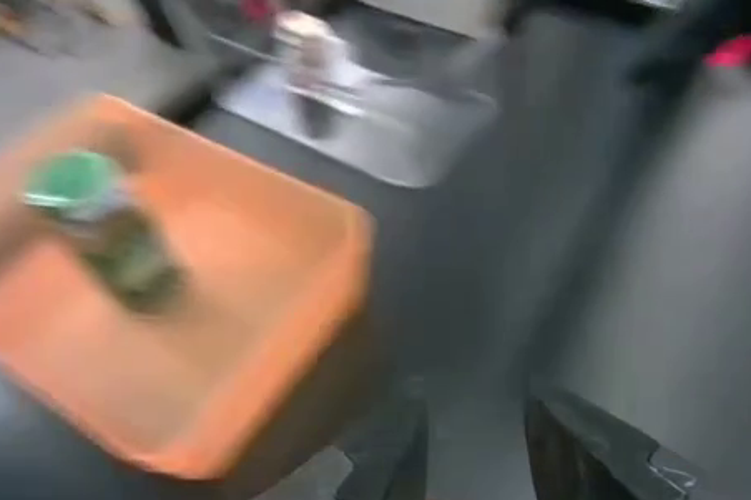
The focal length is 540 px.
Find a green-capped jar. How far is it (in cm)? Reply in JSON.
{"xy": [75, 191], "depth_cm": 28.5}
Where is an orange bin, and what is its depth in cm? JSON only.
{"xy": [170, 382], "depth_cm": 34.1}
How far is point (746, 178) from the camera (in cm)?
45.2
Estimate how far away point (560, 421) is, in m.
0.084
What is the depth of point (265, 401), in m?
0.321
